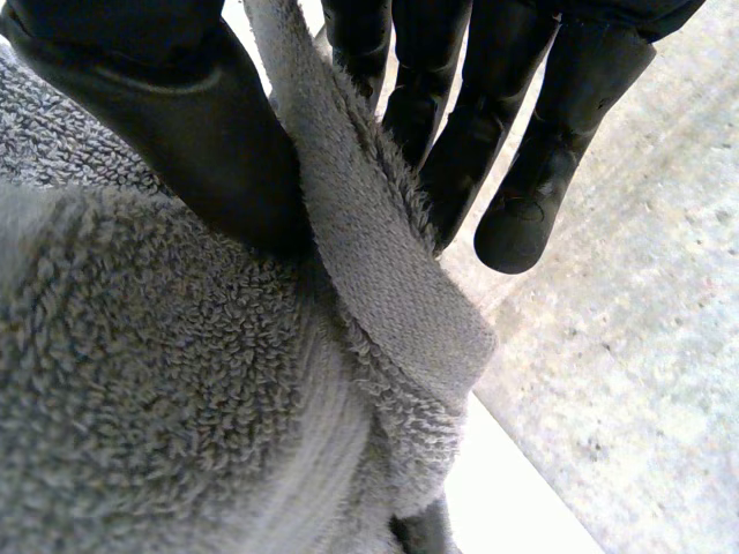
Which has the lower depth value, the surface at (521, 406) or the surface at (728, 249)? -> The surface at (728, 249)
is the camera less than 0.81 meters away from the surface at (641, 366) -> Yep
Depth to the surface at (688, 54), please. -> 0.519 meters
